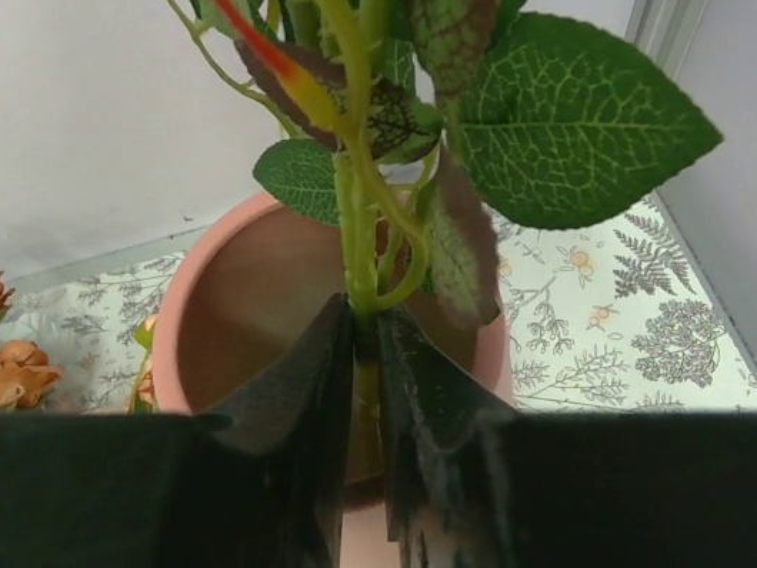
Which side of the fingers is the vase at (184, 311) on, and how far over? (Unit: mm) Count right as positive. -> -46
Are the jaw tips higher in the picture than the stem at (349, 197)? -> no
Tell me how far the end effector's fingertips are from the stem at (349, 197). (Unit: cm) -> 4.3
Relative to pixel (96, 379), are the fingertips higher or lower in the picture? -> higher
